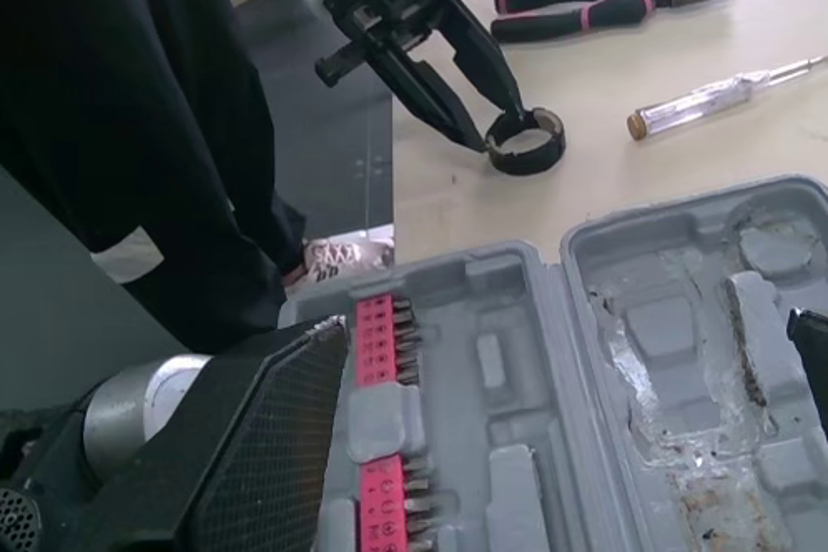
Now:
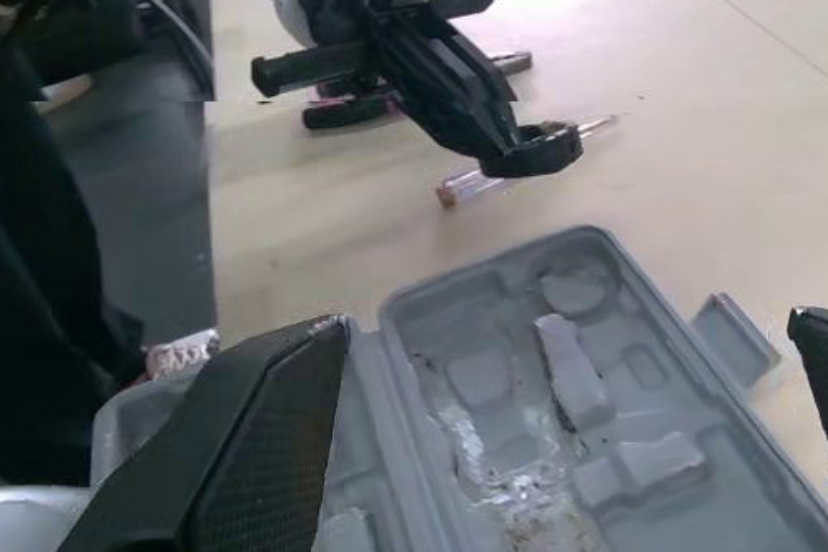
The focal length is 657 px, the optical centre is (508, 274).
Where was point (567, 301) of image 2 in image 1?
[767, 259]
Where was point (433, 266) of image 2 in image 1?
[617, 202]
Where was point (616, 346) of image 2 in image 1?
hidden
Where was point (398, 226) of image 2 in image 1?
[583, 154]
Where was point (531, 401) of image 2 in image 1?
[716, 363]
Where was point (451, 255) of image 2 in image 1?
[638, 191]
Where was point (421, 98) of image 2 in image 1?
moved
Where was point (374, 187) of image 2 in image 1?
[560, 109]
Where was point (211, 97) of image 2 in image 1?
hidden
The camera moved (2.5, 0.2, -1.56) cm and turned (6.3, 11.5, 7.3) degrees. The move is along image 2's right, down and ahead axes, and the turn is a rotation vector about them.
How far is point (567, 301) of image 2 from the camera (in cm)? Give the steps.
Match in image 1: (767, 259)
Lens distortion: small
With the camera's turn undone = (767, 259) rotated by (-6.3, -11.5, -7.3) degrees = (625, 307)
Parallax in x = 625 - 567 = 58 px
Pixels from centre = 625 - 508 = 117 px
Depth = (focal length * move right - pixels from centre * move ahead) / parallax = (657 * 2.5 - 117 * (-1.56)) / 58 = (1642.5 - (-182.52)) / 58 = 1825.02 / 58 = 31.5 cm
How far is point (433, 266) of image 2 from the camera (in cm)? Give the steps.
Match in image 1: (617, 202)
Lens distortion: small
With the camera's turn undone = (617, 202) rotated by (-6.3, -11.5, -7.3) degrees = (479, 270)
Parallax in x = 479 - 433 = 46 px
Pixels from centre = 479 - 508 = -29 px
Depth = (focal length * move right - pixels from centre * move ahead) / parallax = (657 * 2.5 - (-29) * (-1.56)) / 46 = (1642.5 - 45.24) / 46 = 1597.26 / 46 = 34.7 cm
